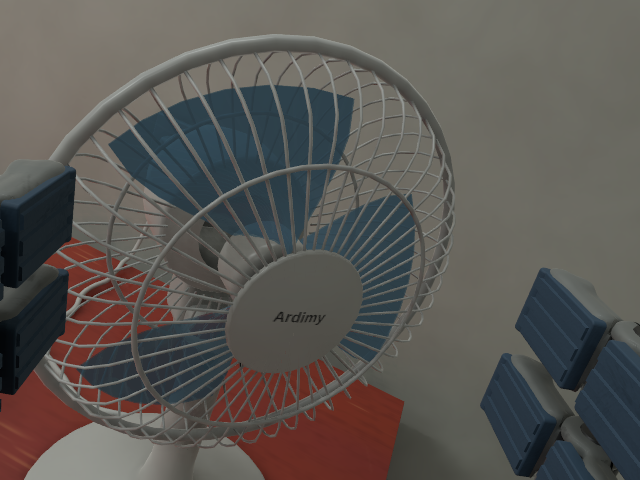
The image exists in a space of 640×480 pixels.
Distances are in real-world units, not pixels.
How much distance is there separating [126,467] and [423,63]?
519 mm

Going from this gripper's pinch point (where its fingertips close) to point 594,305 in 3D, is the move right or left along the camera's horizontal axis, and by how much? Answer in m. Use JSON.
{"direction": "right", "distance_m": 0.069}

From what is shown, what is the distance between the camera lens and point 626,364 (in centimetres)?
10.9

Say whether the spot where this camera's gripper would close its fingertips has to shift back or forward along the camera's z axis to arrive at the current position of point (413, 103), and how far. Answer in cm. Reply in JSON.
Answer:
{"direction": "forward", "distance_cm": 15.6}

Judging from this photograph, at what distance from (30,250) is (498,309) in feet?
2.164

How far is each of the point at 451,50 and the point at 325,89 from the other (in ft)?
0.513

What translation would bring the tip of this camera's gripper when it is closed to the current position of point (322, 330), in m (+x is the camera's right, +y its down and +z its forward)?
(0.007, 0.035, 0.157)

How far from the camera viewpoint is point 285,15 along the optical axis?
66.9cm

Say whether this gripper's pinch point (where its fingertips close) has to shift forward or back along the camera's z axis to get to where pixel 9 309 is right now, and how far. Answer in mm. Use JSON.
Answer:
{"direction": "back", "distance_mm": 28}

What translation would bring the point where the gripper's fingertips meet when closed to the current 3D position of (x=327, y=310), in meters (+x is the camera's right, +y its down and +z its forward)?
(0.009, 0.023, 0.150)

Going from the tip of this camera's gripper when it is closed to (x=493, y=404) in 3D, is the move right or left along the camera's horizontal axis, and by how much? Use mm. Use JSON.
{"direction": "right", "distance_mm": 55}

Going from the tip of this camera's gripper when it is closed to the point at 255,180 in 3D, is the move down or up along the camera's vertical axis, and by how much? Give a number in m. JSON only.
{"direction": "up", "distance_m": 0.042}

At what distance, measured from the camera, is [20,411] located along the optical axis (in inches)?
19.62

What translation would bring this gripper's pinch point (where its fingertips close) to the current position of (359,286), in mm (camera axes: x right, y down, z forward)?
(27, 10, 153)

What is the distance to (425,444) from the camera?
2.587 feet

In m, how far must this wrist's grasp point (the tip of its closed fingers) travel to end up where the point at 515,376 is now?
0.062

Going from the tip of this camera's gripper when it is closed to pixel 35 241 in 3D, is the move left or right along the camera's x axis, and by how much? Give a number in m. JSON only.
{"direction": "left", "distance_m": 0.055}

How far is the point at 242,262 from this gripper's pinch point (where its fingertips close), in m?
0.158

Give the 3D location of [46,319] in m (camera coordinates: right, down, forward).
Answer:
(-0.067, 0.019, 0.133)

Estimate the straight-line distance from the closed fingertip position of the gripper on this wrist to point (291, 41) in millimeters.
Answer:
154
